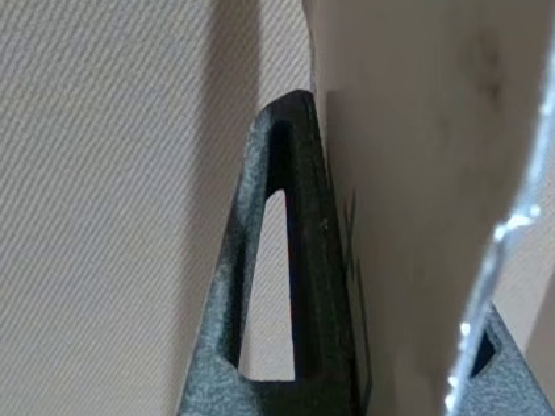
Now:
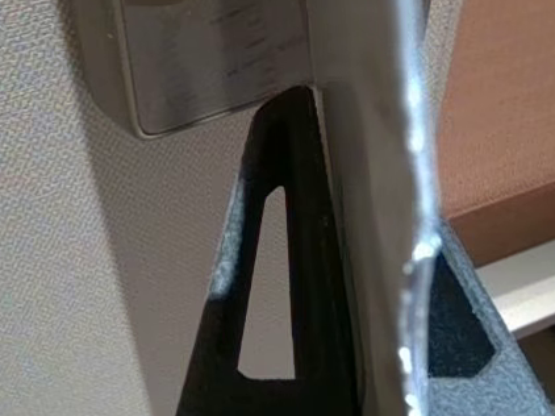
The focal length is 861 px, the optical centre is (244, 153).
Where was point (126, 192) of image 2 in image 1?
out of view
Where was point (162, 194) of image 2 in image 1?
out of view
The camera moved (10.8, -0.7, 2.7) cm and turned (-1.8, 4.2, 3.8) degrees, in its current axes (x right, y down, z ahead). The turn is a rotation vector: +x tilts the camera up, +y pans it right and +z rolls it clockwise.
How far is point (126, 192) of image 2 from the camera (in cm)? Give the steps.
Match in image 1: out of view, so can't triangulate
Depth by eye ≈ 22.1 cm
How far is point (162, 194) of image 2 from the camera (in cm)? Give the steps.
Match in image 1: out of view, so can't triangulate
Depth by eye ≈ 22.8 cm
